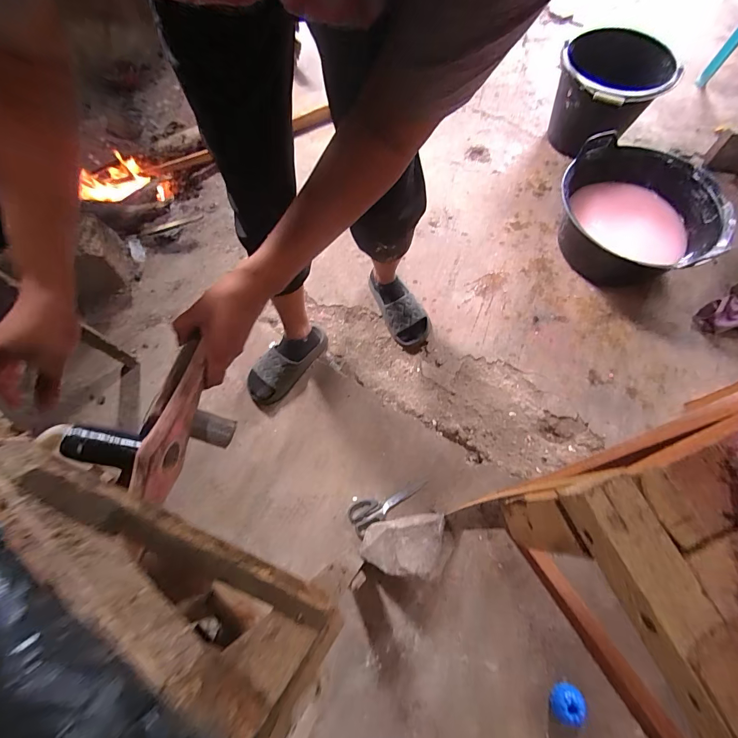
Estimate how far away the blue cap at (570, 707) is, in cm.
68.6
